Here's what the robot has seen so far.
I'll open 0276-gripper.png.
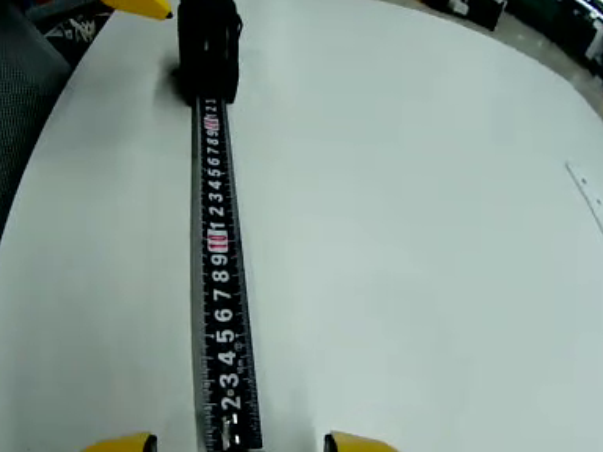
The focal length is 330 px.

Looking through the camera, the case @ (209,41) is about 20.7 cm away.
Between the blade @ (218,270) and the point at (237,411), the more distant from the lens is the blade @ (218,270).
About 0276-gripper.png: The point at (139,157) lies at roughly 20.3 cm from the camera.
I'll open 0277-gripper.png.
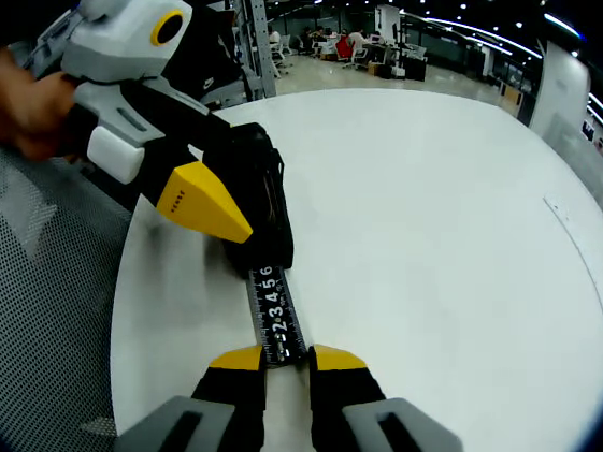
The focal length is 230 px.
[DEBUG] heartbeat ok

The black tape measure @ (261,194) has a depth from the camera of 12.3 cm.
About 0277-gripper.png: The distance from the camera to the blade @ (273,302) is 12.6 cm.
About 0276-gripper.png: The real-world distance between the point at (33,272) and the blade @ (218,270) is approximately 11.4 cm.
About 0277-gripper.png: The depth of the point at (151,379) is 10.3 cm.
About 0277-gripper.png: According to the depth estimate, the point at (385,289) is 14.5 cm from the camera.
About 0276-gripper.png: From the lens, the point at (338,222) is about 19.7 cm away.
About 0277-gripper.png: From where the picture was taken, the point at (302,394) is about 10.3 cm away.
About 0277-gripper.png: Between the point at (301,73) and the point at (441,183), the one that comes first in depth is the point at (441,183).
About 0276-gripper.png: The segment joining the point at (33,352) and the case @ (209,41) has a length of 22.9 cm.
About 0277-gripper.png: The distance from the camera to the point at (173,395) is 9.8 cm.
